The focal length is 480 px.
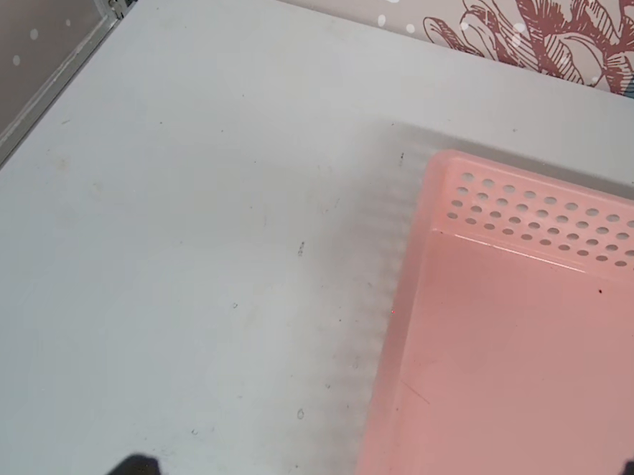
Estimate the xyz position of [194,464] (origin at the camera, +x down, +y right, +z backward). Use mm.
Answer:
(125, -69, -315)

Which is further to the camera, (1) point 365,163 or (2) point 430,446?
(1) point 365,163

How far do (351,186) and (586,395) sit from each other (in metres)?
0.227

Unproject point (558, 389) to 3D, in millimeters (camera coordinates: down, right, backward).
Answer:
(98, 167, -318)

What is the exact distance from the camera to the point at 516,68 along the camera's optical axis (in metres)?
0.464

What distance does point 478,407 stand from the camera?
0.316 meters

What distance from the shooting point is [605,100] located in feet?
1.454

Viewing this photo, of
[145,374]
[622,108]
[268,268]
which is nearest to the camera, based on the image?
[145,374]

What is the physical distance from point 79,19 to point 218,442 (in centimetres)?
43.7

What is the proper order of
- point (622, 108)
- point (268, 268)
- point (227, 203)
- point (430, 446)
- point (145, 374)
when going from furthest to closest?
1. point (622, 108)
2. point (227, 203)
3. point (268, 268)
4. point (145, 374)
5. point (430, 446)

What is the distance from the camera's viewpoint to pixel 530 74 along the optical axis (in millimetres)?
460

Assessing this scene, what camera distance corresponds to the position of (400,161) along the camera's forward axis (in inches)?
16.22

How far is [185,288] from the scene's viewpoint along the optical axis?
0.365 metres

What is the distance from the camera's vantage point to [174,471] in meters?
0.314

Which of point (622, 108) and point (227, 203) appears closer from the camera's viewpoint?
point (227, 203)

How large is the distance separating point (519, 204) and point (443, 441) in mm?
157

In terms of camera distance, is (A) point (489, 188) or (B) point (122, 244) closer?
(A) point (489, 188)

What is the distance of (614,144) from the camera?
16.45 inches

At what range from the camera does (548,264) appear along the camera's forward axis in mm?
360

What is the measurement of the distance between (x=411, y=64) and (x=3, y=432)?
40.9 centimetres

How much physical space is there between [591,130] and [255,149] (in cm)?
31.5

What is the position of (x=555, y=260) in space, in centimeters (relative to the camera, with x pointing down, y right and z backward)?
(1.7, 18.9, -35.8)

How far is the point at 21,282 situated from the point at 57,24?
0.889 feet
